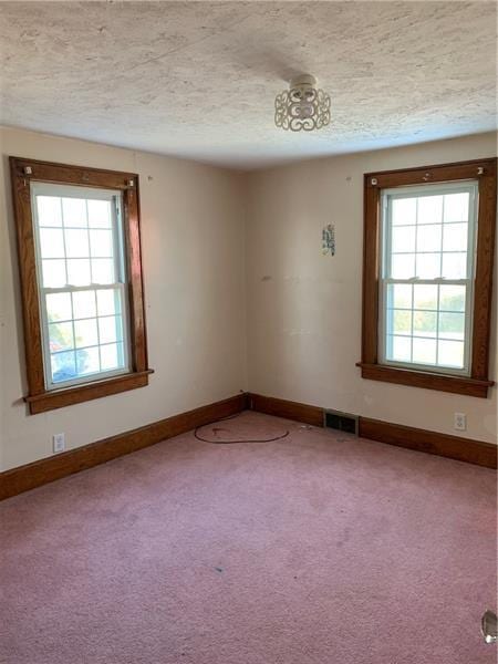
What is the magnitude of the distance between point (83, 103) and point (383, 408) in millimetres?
3060

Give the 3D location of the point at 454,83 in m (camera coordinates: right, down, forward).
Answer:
(0.97, -1.17, 2.31)

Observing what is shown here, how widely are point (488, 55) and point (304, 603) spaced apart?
245cm

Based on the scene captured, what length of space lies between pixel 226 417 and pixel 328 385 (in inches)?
41.3

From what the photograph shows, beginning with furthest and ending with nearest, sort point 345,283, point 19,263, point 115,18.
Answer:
point 345,283 > point 19,263 > point 115,18

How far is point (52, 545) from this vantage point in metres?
2.64

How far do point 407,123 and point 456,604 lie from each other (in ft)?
8.64

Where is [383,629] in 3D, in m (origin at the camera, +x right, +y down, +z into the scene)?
(0.55, 1.22, 2.00)

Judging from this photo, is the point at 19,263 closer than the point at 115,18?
No

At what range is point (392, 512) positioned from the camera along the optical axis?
9.56 ft

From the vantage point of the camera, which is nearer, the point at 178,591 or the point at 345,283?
the point at 178,591

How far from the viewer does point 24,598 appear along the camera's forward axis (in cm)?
223

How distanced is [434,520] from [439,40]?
2.42m

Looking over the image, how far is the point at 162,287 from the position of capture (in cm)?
409

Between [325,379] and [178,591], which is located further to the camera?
[325,379]

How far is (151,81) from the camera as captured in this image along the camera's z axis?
222cm

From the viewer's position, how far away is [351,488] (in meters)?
3.23

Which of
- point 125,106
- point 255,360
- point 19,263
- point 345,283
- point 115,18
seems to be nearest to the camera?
point 115,18

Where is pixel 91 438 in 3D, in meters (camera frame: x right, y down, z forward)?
(-1.17, 0.79, 3.64)

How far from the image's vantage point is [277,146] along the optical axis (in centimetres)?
362

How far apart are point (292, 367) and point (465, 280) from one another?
1.71 metres

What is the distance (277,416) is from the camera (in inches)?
186

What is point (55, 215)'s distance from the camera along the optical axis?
336 cm
